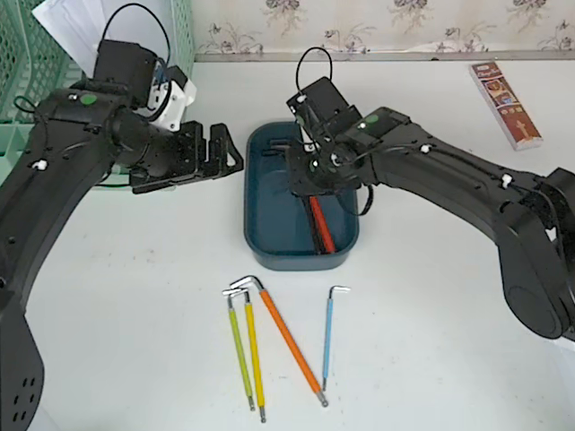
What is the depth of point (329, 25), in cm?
123.0
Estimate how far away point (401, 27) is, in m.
1.233
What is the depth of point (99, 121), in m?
0.592
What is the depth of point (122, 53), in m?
0.691
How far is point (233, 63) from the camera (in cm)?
126.5
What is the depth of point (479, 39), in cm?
126.7
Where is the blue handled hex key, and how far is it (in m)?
(329, 303), 0.925 m
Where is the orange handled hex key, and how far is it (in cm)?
(268, 301), 92.2 cm
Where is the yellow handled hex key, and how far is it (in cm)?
(253, 339), 88.8 cm
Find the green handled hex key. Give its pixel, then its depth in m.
(228, 296), 0.928 m
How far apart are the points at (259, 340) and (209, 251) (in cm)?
16.3
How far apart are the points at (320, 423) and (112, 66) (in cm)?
51.1
